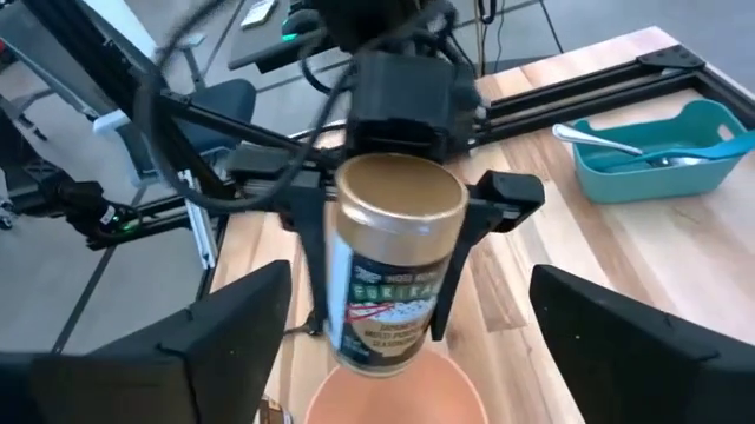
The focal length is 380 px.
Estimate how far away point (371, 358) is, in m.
0.206
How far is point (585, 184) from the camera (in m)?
0.442
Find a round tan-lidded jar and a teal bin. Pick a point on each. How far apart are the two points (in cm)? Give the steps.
Round tan-lidded jar: at (402, 196), depth ≈ 16.6 cm
Teal bin: at (638, 181), depth ≈ 40.9 cm
Difference across the image ≈ 27.1 cm
Depth difference = 40.9 - 16.6 = 24.3 cm
Distance = √(difference across the image² + depth difference²) = √(27.1² + 24.3²) = 36.4 cm
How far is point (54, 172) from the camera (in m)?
0.589
